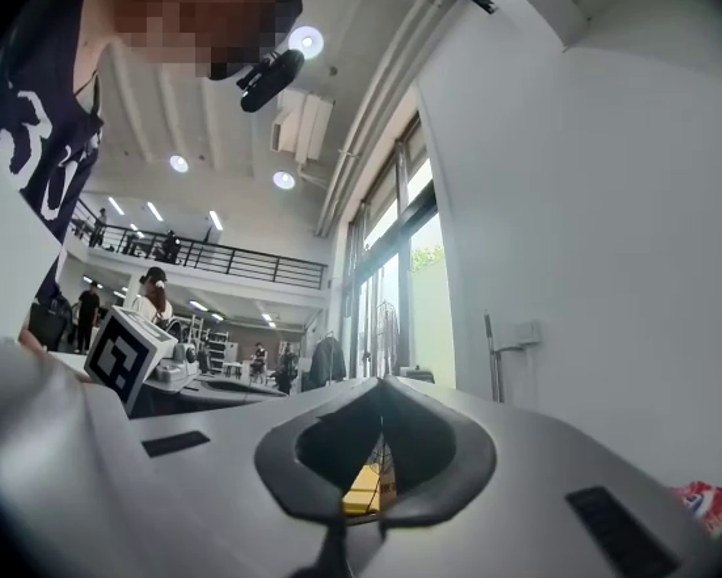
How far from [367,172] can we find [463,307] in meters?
3.848

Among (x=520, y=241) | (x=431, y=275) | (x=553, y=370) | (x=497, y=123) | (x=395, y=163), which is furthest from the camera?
(x=395, y=163)

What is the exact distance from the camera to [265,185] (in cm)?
519.1

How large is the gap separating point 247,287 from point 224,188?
9.995 ft

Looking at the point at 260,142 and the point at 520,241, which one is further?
the point at 260,142

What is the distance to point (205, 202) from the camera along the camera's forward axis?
466.2 centimetres

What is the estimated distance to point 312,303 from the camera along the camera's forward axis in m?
5.296

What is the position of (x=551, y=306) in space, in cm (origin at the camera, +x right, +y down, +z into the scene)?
(66.5, 6.9, 51.7)

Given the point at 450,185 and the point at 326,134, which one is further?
the point at 326,134

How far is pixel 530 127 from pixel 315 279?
529.2 centimetres

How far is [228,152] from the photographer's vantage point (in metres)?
4.291

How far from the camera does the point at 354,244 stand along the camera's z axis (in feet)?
15.426

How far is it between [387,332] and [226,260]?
15.833ft

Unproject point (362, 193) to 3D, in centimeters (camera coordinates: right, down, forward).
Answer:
(0.2, -222.7, 431.7)

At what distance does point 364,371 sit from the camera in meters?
2.799

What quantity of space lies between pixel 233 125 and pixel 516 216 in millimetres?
6072

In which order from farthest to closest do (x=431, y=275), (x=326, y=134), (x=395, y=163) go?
(x=326, y=134) > (x=395, y=163) > (x=431, y=275)

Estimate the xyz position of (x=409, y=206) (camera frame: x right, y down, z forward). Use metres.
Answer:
(0.555, -0.964, 2.141)

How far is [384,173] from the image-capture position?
12.114 ft

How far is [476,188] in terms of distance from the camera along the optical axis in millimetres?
921

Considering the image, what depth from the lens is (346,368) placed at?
3663 mm

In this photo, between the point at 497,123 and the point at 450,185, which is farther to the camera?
the point at 450,185

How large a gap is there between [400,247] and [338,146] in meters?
3.432
